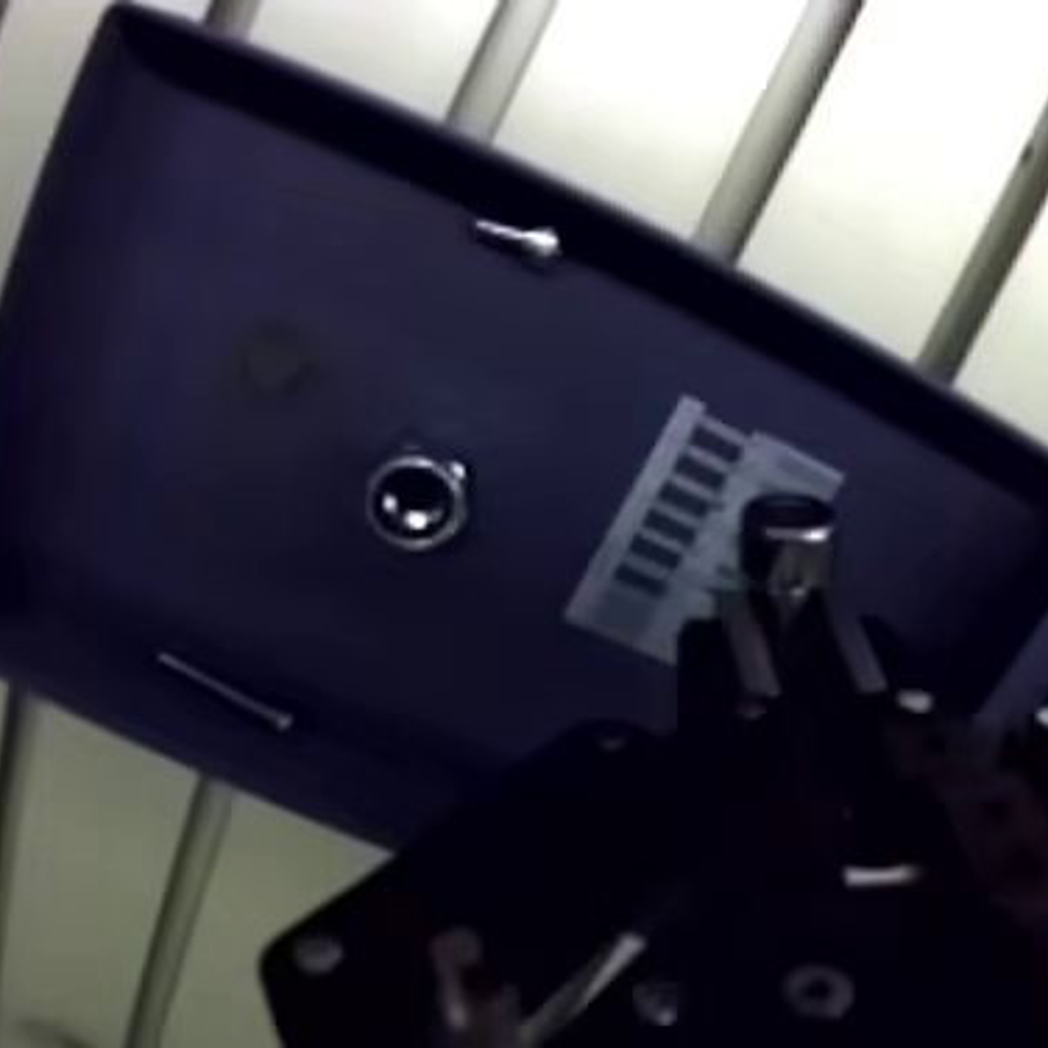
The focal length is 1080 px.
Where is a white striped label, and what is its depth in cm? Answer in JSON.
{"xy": [659, 517], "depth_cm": 20.3}
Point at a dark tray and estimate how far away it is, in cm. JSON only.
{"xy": [171, 363], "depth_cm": 18.8}
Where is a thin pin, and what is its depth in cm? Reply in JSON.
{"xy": [224, 689], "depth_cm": 21.0}
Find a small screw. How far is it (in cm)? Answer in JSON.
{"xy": [514, 241], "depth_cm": 18.0}
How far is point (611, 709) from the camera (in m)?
0.219
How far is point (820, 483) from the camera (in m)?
0.202
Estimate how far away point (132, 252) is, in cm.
18.0
